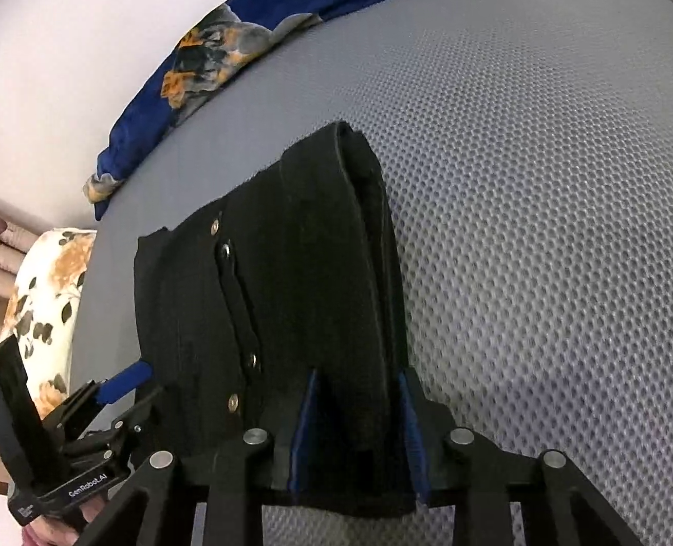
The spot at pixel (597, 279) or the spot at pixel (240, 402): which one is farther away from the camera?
the spot at pixel (240, 402)

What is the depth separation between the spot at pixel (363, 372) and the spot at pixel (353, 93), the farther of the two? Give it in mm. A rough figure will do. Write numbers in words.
one hundred twenty-eight millimetres

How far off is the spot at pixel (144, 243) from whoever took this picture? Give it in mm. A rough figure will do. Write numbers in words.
two hundred seventy-three millimetres

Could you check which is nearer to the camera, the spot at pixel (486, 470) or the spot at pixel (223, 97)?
the spot at pixel (486, 470)

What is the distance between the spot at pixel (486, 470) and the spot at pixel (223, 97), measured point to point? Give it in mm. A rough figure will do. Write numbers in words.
five hundred thirty-eight millimetres

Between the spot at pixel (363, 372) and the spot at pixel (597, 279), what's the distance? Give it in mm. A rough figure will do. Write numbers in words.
one hundred seventeen millimetres

